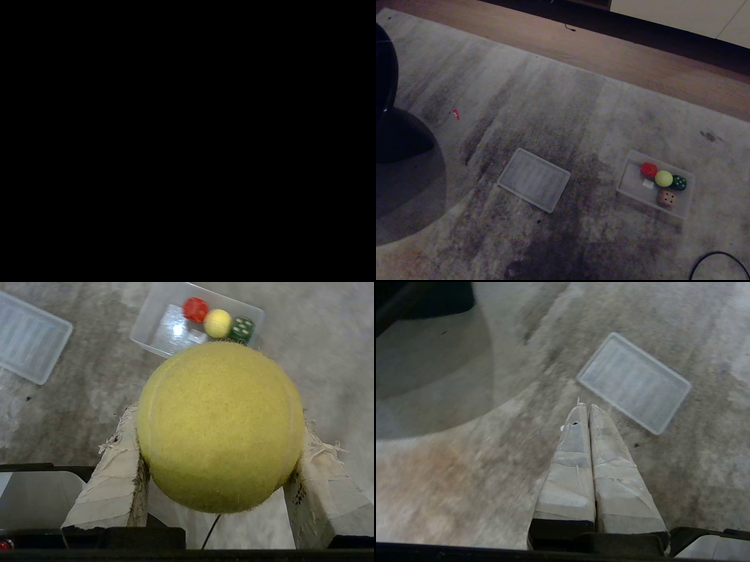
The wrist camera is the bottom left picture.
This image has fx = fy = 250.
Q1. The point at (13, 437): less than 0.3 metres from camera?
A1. No

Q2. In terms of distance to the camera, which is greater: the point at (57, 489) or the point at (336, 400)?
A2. The point at (336, 400)

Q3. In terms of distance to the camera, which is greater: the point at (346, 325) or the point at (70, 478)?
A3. The point at (346, 325)

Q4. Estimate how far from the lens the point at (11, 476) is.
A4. 0.399 metres

